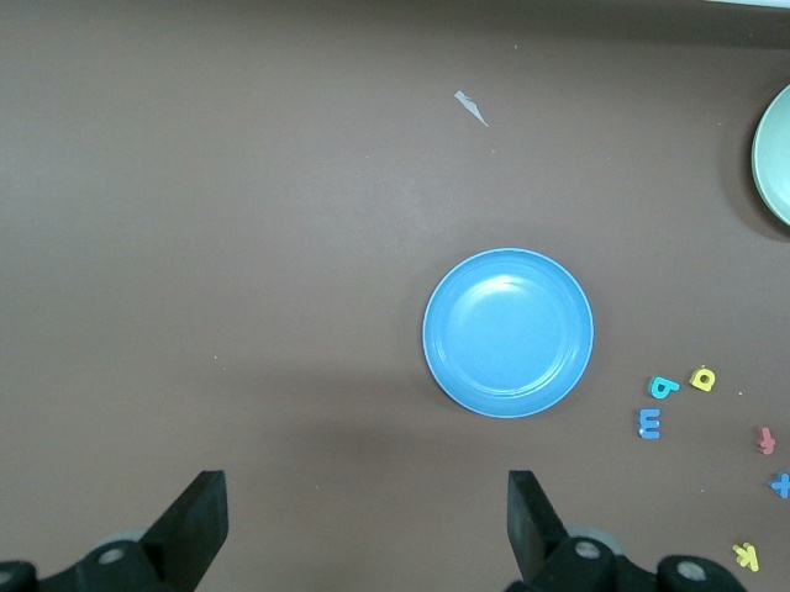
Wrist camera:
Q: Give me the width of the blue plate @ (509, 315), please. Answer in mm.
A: It measures about 195 mm.
